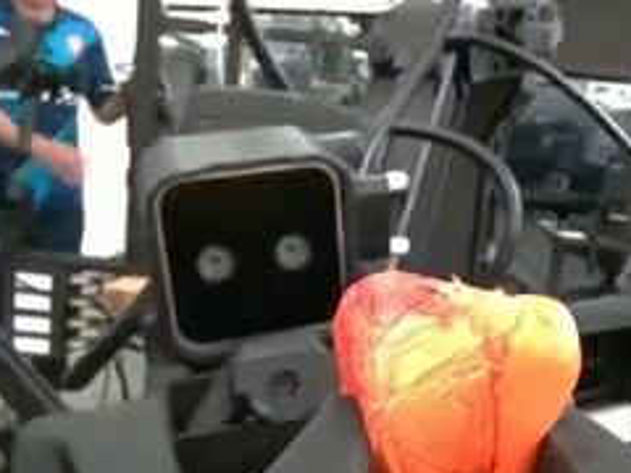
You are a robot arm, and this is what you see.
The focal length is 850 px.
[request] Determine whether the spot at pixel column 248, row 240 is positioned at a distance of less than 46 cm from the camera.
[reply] yep
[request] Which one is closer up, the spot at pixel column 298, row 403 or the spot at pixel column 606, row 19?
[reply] spot at pixel column 298, row 403
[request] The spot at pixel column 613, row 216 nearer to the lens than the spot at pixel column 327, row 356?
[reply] nope
